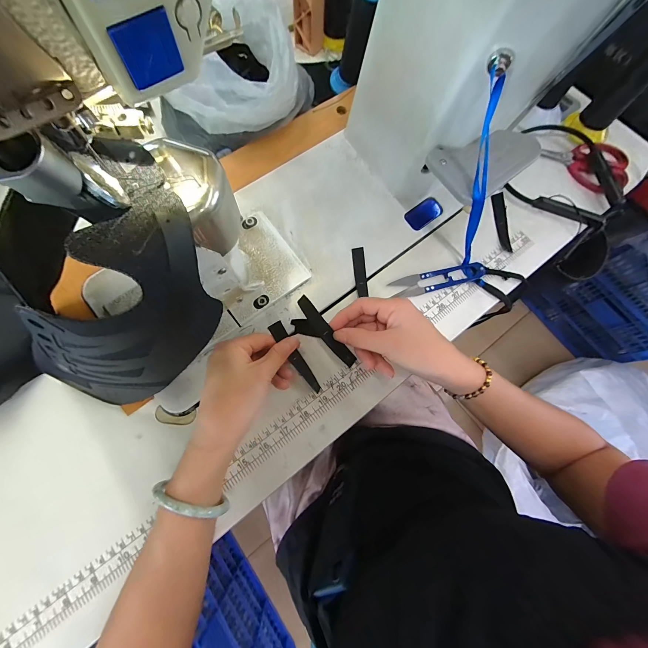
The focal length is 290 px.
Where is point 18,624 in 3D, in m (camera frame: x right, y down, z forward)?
(-0.268, 0.264, 0.254)

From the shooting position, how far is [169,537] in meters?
0.22

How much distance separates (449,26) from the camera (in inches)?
8.06

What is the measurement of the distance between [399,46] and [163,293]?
0.920 feet

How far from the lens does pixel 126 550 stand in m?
0.27

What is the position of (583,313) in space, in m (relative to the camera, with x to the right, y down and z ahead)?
(1.117, -0.044, 1.240)

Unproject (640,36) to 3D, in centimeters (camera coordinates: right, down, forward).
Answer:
(41.9, -38.1, 38.2)

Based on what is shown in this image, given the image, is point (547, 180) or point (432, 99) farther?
point (547, 180)

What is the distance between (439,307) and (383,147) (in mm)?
198

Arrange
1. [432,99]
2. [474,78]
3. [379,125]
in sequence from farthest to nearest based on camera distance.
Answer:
[379,125] > [432,99] > [474,78]

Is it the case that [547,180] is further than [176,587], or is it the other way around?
[547,180]

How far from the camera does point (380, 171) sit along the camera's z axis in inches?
14.15

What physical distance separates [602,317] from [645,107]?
37.58 inches

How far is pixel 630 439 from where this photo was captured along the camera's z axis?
94.4 centimetres

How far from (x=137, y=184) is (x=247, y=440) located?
0.25m

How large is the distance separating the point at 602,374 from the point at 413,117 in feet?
3.83

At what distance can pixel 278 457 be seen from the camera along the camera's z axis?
0.971ft

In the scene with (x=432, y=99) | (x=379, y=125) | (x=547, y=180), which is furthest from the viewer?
(x=547, y=180)

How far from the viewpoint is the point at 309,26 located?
0.43 m

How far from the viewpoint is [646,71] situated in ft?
1.14

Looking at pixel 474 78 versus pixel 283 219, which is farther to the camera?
pixel 283 219

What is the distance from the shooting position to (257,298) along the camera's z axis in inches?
12.63

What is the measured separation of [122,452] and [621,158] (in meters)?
0.76
